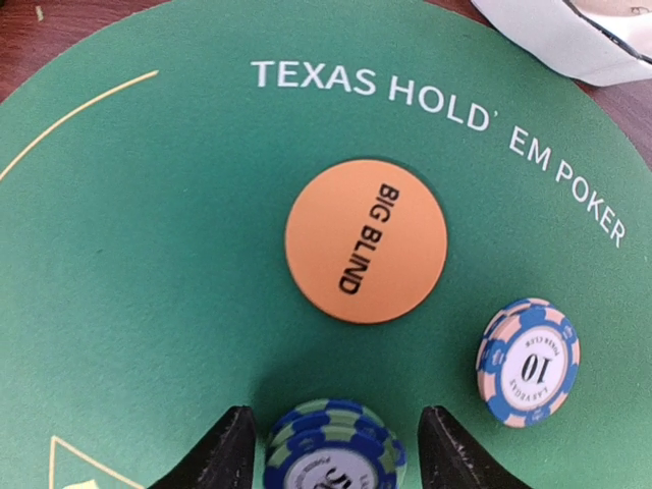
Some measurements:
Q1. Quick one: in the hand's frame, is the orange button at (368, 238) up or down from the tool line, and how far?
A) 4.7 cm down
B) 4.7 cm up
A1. B

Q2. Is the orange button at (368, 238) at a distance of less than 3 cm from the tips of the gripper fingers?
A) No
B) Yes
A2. A

